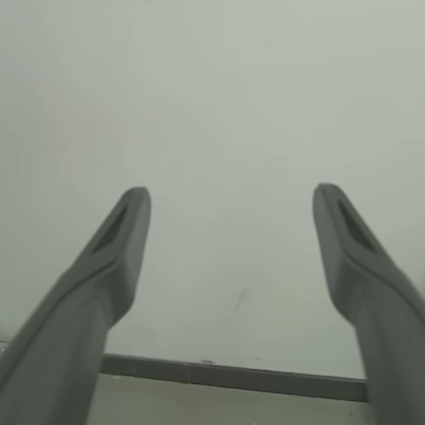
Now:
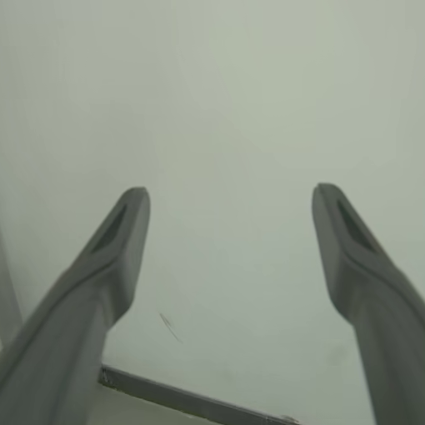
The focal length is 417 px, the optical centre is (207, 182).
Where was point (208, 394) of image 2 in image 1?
[132, 353]
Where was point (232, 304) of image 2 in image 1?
[143, 265]
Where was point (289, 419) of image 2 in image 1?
[207, 362]
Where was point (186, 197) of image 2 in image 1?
[85, 167]
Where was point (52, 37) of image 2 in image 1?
out of view
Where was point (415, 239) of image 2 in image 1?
[294, 184]
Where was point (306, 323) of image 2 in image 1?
[211, 273]
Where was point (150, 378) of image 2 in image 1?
hidden
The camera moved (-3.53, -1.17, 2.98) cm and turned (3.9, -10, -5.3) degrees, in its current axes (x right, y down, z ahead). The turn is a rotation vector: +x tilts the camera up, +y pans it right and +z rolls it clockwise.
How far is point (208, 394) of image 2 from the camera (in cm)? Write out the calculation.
Same point in image 1: (132, 353)
Lens distortion: small
With the camera's turn undone = (132, 353) rotated by (-3.9, 10, 5.3) degrees = (187, 379)
Shift in x = 187 - 208 = -21 px
Pixels from centre = 187 - 207 = -20 px
Depth = (focal length · move right - pixels from centre · move ahead) / shift = (417 · (-3.53) - (-20) · 2.98) / (-21) = (-1472.01 - (-59.6)) / (-21) = -1412.41 / (-21) = 67.3 cm
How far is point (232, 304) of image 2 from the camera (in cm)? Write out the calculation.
Same point in image 1: (143, 265)
Lens distortion: small
With the camera's turn undone = (143, 265) rotated by (-3.9, 10, 5.3) degrees = (207, 291)
Shift in x = 207 - 232 = -25 px
Pixels from centre = 207 - 207 = 0 px
Depth = (focal length · move right - pixels from centre · move ahead) / shift = (417 · (-3.53) - 0 · 2.98) / (-25) = (-1472.01 - 0) / (-25) = -1472.01 / (-25) = 58.9 cm
